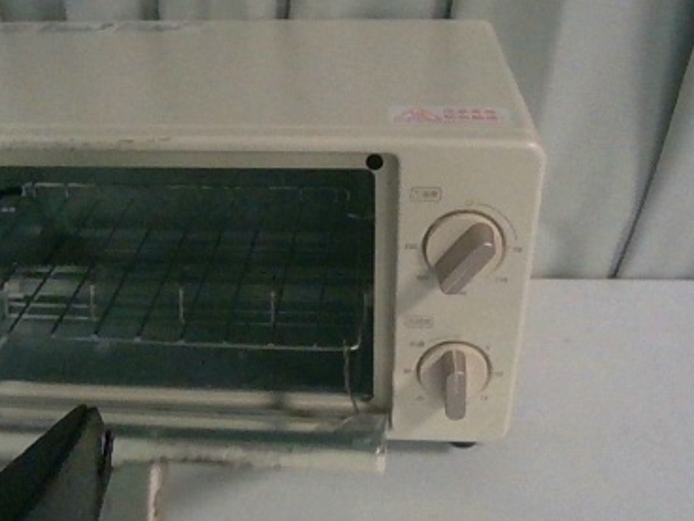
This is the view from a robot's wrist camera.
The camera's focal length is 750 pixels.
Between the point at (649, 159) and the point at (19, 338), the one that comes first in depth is the point at (19, 338).
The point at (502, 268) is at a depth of 35.0 centimeters.
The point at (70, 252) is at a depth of 54.4 centimeters.
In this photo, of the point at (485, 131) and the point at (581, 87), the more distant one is the point at (581, 87).
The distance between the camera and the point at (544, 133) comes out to 53.1 centimeters.
